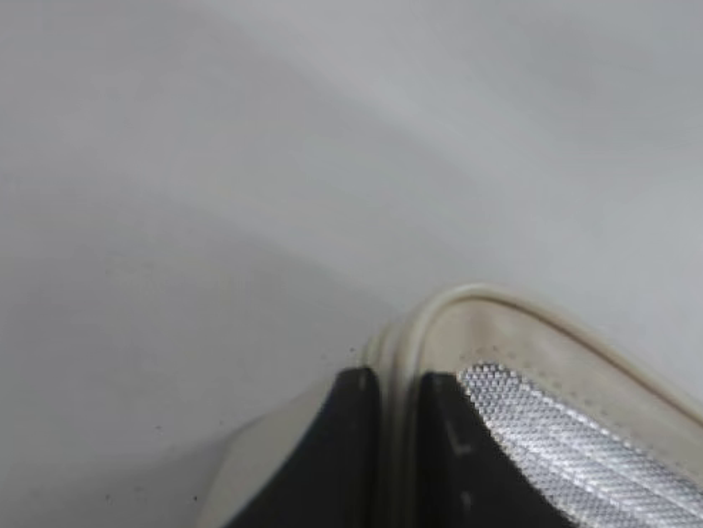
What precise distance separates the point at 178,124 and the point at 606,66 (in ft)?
0.71

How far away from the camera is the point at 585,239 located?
0.32 meters

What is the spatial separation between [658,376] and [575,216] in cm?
7.8

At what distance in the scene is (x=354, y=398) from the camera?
0.10 m

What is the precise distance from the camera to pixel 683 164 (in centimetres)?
34.4

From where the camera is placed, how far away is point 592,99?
0.34 meters

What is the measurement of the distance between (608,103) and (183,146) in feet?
0.68

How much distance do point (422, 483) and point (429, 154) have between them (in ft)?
0.73

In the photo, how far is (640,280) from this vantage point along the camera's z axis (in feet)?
1.04

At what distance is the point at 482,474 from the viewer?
8.5 cm

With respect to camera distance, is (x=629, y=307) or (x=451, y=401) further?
(x=629, y=307)

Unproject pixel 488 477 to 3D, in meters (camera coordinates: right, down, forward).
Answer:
(0.016, 0.025, 0.085)

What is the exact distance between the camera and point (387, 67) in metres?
0.32

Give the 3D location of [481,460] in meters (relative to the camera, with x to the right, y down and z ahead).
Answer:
(0.016, 0.024, 0.089)

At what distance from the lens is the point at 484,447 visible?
9.2 cm

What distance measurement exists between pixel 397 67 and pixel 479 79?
0.136 ft

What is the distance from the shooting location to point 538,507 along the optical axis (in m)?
0.08

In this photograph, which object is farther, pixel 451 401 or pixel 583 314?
pixel 583 314

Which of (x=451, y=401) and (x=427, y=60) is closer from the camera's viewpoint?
(x=451, y=401)

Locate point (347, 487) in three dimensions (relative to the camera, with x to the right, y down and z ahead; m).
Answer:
(0.000, 0.026, 0.083)
